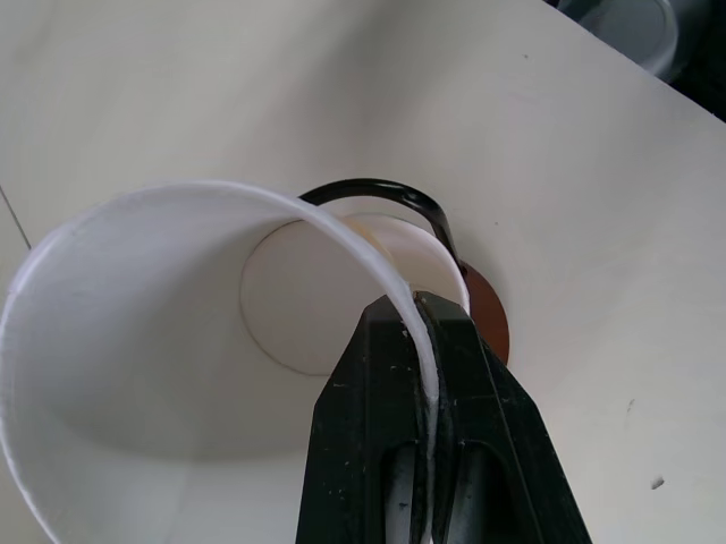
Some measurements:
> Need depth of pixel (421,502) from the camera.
6.2 cm
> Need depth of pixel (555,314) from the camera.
22.8 cm
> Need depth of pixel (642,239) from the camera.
22.5 cm
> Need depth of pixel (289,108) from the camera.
29.6 cm
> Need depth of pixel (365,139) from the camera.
27.7 cm
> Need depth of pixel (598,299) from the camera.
22.5 cm
